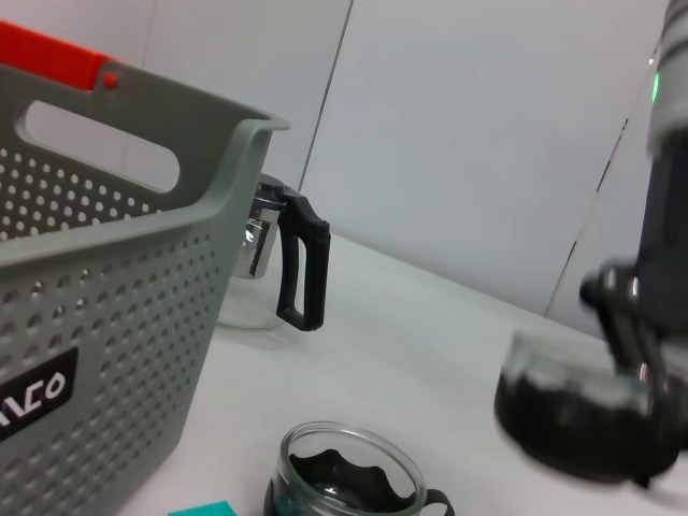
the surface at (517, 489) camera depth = 17 in
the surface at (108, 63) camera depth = 15 in
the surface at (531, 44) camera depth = 33 in
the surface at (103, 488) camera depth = 11 in
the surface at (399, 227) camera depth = 37 in
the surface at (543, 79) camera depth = 33 in
